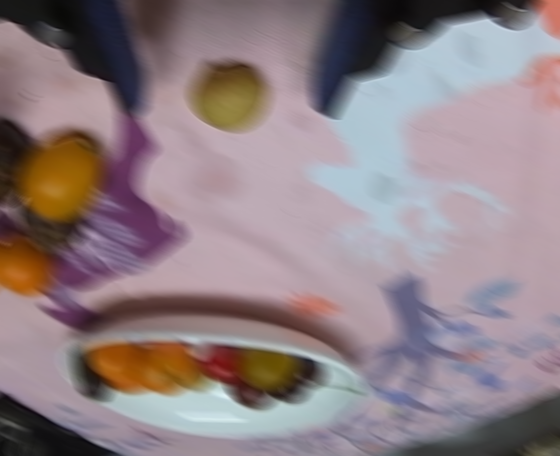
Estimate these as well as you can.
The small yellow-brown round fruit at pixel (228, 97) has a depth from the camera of 124 mm.
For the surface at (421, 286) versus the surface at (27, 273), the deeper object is the surface at (421, 286).
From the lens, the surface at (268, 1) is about 113 mm away.
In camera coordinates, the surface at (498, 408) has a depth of 489 mm.
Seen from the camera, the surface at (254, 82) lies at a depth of 126 mm.
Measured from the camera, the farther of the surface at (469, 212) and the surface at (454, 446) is the surface at (454, 446).
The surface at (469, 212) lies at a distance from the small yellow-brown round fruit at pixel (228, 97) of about 145 mm.
